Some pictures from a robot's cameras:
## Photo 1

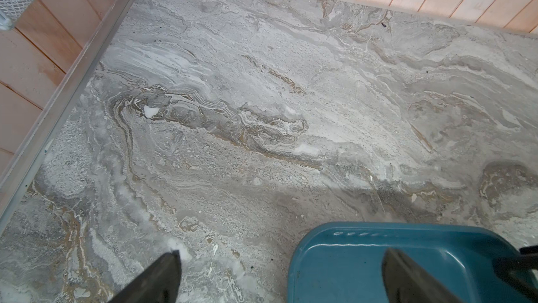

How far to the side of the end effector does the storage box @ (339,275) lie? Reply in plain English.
Best guess: 63 mm right.

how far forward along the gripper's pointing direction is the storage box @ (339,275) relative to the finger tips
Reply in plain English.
Looks like 84 mm.

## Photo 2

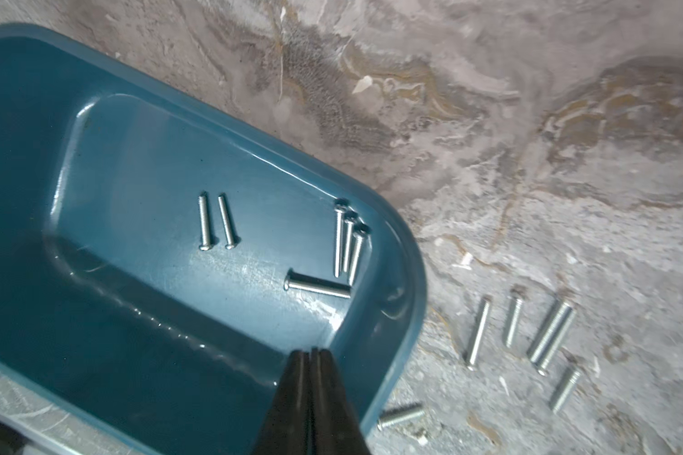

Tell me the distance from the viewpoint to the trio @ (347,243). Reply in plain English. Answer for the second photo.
194 mm, roughly.

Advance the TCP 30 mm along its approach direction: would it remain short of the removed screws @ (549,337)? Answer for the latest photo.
Yes

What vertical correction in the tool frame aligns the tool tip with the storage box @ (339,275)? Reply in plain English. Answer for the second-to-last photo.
Shift 148 mm down to line up.

